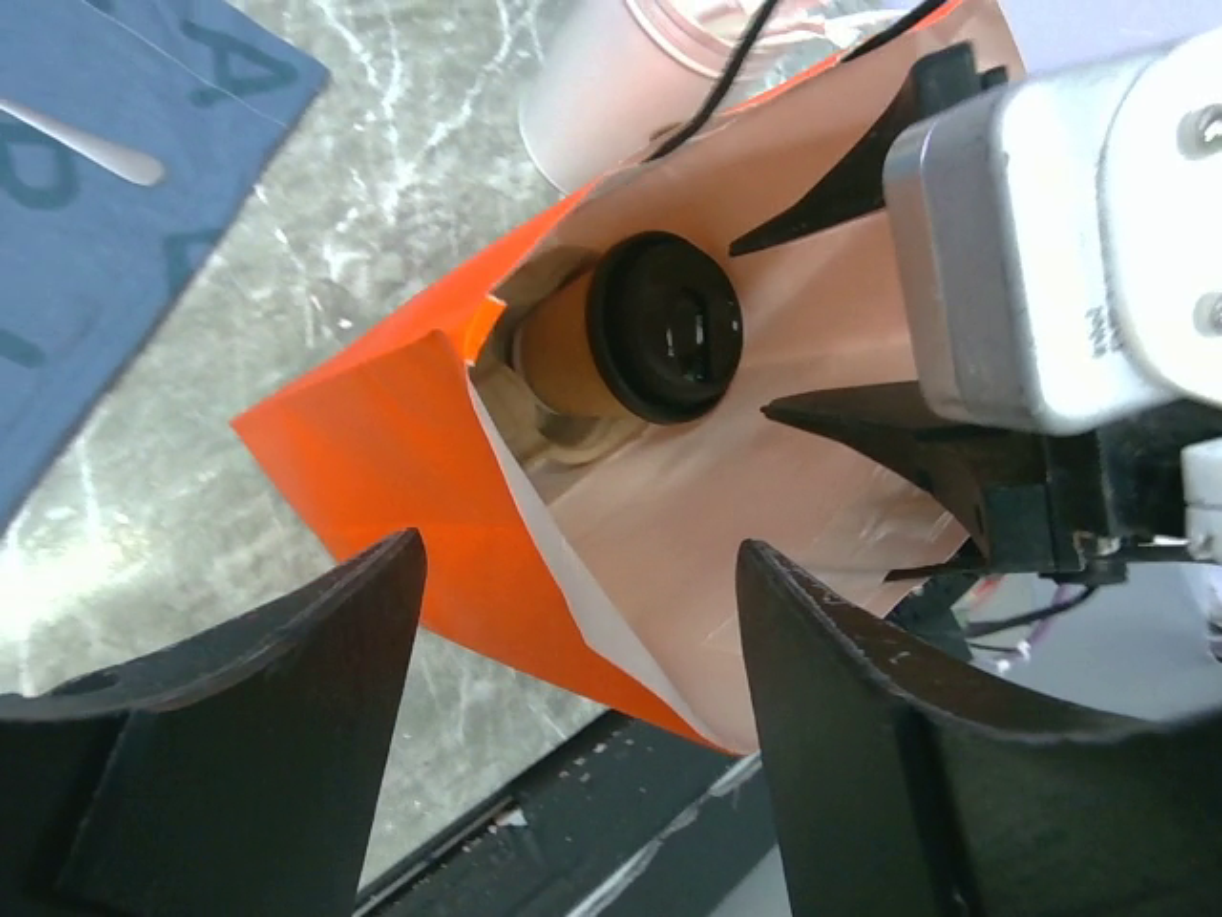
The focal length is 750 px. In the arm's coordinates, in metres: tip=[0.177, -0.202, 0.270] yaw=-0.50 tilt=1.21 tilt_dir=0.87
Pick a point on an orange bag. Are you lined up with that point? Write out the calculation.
Orange bag: pixel (554, 564)
Going straight down, the gripper lands at: (355, 623)
Offset right in the picture ≈ 0.010 m
Offset up in the picture ≈ 0.002 m
Picture right, in the arm's axes = (cos(yaw), sin(yaw)) = (cos(-0.50), sin(-0.50)) = (0.878, -0.479)
Picture up, in the arm's axes = (-sin(yaw), cos(yaw)) = (0.479, 0.878)
Move = offset right × picture right + offset up × picture up = 0.010 × (0.878, -0.479) + 0.002 × (0.479, 0.878) = (0.010, -0.003) m
New position = tip + move = (0.177, -0.202) + (0.010, -0.003) = (0.187, -0.205) m
Length of the move = √(0.010² + (-0.003)²) = 0.010 m
Lined up (within 0.02 m)? 0.010 < 0.02, so yes
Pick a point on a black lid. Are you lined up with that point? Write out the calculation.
Black lid: pixel (663, 316)
Going straight down, the gripper lands at: (355, 623)
Offset right in the picture ≈ 0.095 m
Offset up in the picture ≈ 0.131 m
Picture right, in the arm's axes = (cos(yaw), sin(yaw)) = (cos(-0.50), sin(-0.50)) = (0.878, -0.479)
Picture up, in the arm's axes = (-sin(yaw), cos(yaw)) = (0.479, 0.878)
Move = offset right × picture right + offset up × picture up = 0.095 × (0.878, -0.479) + 0.131 × (0.479, 0.878) = (0.146, 0.070) m
New position = tip + move = (0.177, -0.202) + (0.146, 0.070) = (0.323, -0.132) m
Length of the move = √(0.146² + 0.070²) = 0.162 m
Lined up (within 0.02 m)? 0.162 ≥ 0.02, so no
